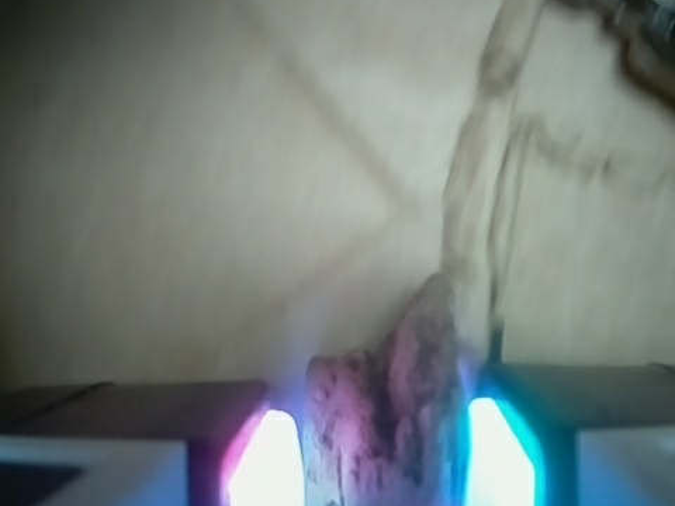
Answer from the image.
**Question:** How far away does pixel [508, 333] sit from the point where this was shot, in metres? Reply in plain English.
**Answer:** The estimated depth of pixel [508, 333] from the camera is 0.073m.

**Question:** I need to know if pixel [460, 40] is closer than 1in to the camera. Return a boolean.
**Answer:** false

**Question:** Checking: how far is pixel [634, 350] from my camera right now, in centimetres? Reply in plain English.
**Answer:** Pixel [634, 350] sits 7.0cm from the camera.

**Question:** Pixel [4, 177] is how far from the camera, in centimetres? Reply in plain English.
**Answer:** Pixel [4, 177] is at a depth of 8.2cm.

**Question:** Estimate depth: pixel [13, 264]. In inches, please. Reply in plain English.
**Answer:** Seen from the camera, pixel [13, 264] lies at a depth of 3.2in.

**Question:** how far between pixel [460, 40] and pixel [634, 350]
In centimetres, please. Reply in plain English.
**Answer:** The distance of pixel [460, 40] from pixel [634, 350] is about 5.8cm.

